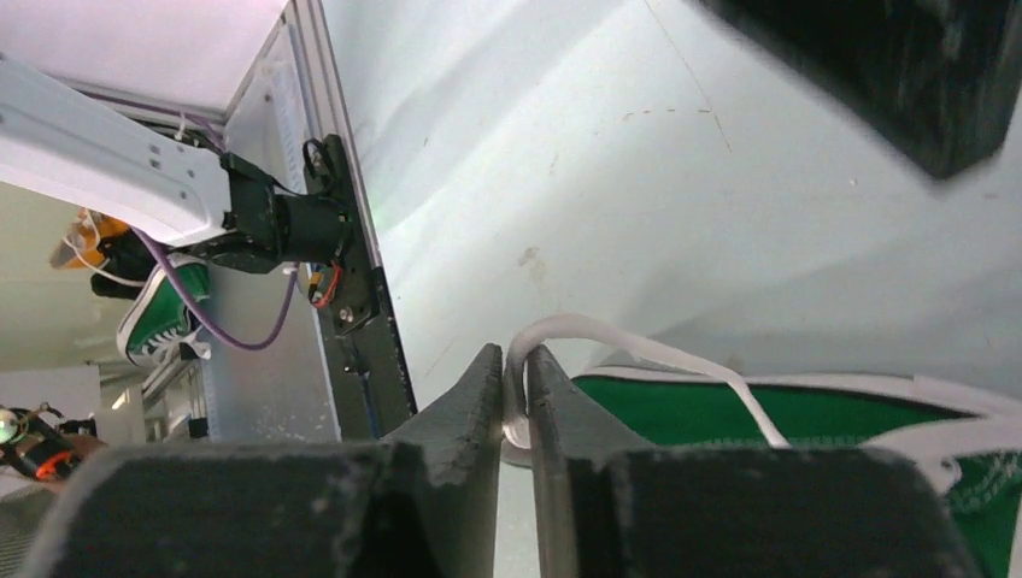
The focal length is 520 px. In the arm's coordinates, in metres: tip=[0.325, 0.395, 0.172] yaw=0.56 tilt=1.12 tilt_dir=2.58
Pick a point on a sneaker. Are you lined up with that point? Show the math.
Sneaker: pixel (945, 422)
Where the gripper would land if lowered straight down: (725, 335)
Gap right in the picture: about 0.089 m
Gap up in the picture: about -0.031 m
Picture right, in the arm's axes = (cos(yaw), sin(yaw)) = (cos(0.56), sin(0.56)) = (0.847, 0.531)
Picture up, in the arm's axes = (-sin(yaw), cos(yaw)) = (-0.531, 0.847)
Move = gap right * picture right + gap up * picture up = 0.089 * (0.847, 0.531) + (-0.031) * (-0.531, 0.847) = (0.092, 0.021) m
Target = tip + move = (0.325, 0.395) + (0.092, 0.021) = (0.417, 0.416) m
Distance to move = sqrt(0.092^2 + 0.021^2) = 0.094 m
Lined up (within 0.02 m)? 0.094 >= 0.02, so no
